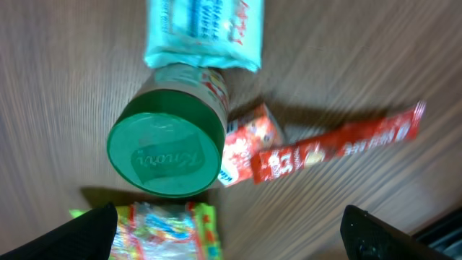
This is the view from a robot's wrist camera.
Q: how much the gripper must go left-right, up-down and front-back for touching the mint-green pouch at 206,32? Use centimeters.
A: left 1.4 / up 6.6 / forward 7.9
